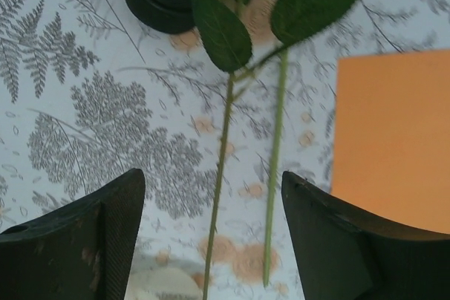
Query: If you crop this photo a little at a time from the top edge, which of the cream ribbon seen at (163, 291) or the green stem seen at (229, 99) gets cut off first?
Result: the green stem
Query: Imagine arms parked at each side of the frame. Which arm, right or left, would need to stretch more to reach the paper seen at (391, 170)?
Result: left
